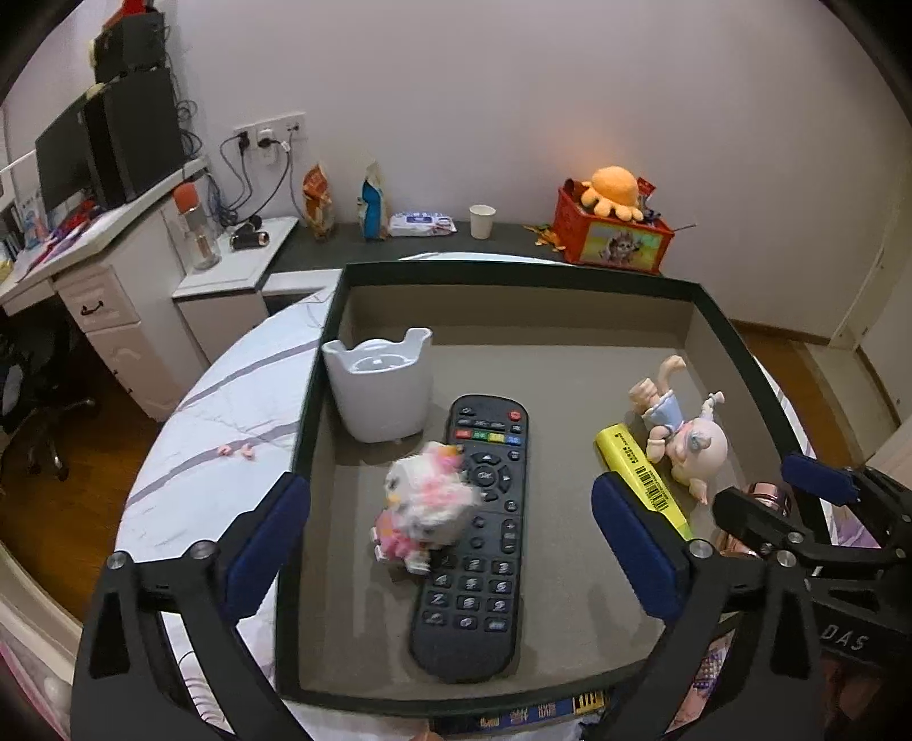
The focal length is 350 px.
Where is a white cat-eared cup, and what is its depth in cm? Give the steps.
Position in the image: (379, 394)
Endpoints: (333, 396), (432, 380)
Size in the image = sqrt((432 - 333)^2 + (396 - 380)^2) = 100 px
Real size ≈ 5.1 cm
Distance = focal length * real size / size in the image = 350 * 5.1 / 100 = 17.8 cm
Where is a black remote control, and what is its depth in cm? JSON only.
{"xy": [476, 536], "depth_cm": 14.6}
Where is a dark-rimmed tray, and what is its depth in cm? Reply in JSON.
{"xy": [320, 365], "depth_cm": 16.2}
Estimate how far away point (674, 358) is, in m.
0.17
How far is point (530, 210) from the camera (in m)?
1.03
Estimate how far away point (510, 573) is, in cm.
13.4
